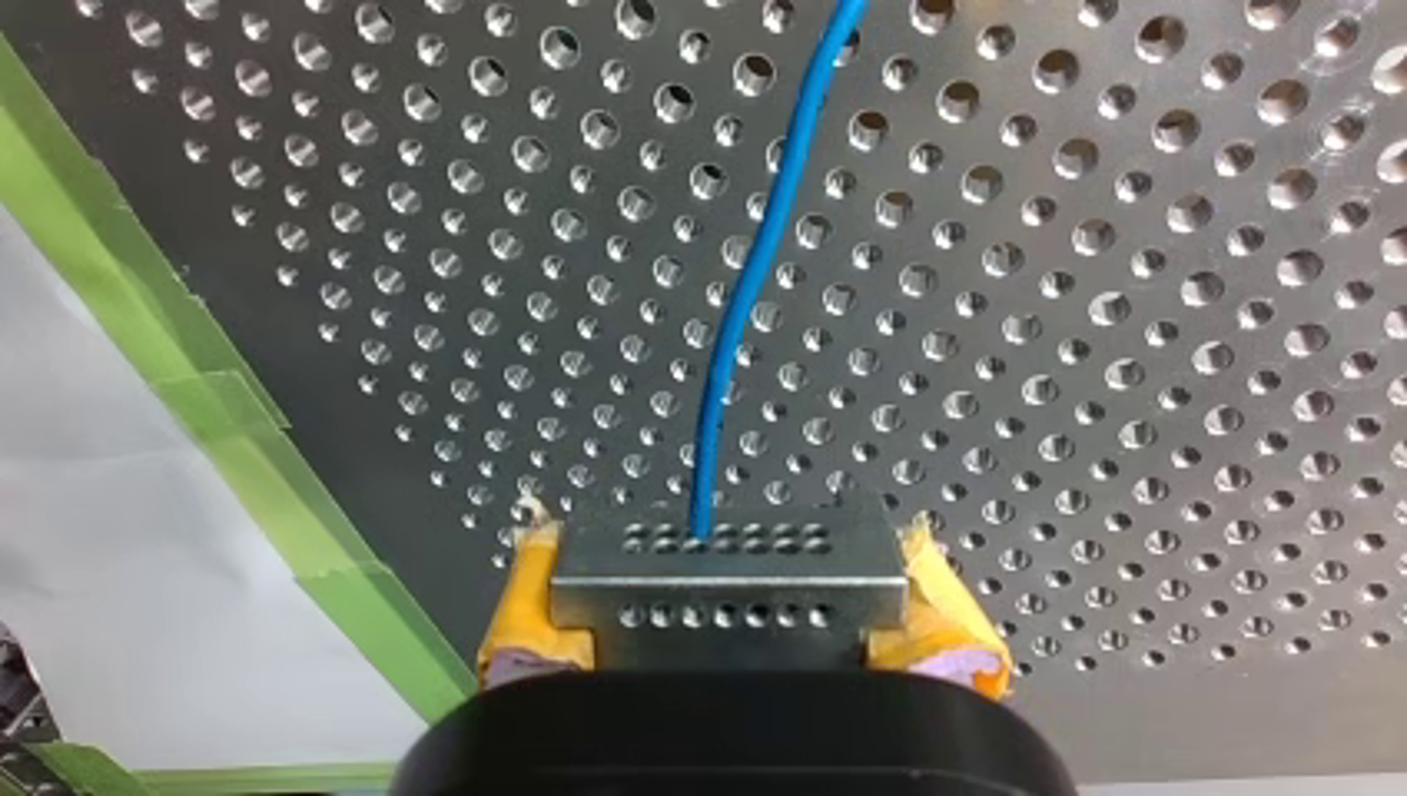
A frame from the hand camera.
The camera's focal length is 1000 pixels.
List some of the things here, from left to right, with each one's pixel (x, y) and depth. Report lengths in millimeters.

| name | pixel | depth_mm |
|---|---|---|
| green tape | [51, 187] | 288 |
| white paper sheet | [160, 628] | 447 |

